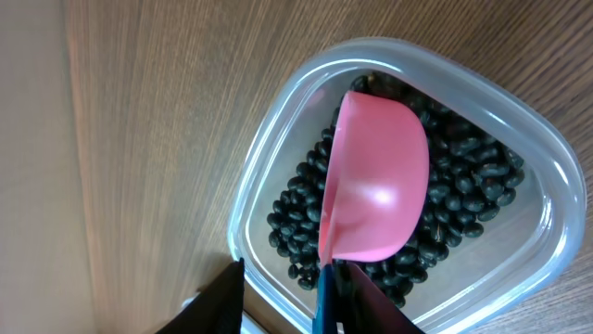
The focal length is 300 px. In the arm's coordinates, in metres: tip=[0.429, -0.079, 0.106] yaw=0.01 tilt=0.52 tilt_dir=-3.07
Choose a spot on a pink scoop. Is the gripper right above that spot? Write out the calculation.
Pink scoop: pixel (377, 172)
Spot straight below the gripper: (338, 217)
Error right in the picture: about 0.009 m
Error up in the picture: about 0.017 m
Picture right, in the arm's axes = (cos(yaw), sin(yaw)) = (cos(0.01), sin(0.01)) = (1.000, 0.010)
Picture up, in the arm's axes = (-sin(yaw), cos(yaw)) = (-0.010, 1.000)
Move = error right * picture right + error up * picture up = 0.009 * (1.000, 0.010) + 0.017 * (-0.010, 1.000) = (0.009, 0.017) m
Goal = tip + move = (0.429, -0.079) + (0.009, 0.017) = (0.438, -0.062) m
Length of the move = sqrt(0.009^2 + 0.017^2) = 0.019 m
Lined up (within 0.02 m)? 0.019 < 0.02, so yes
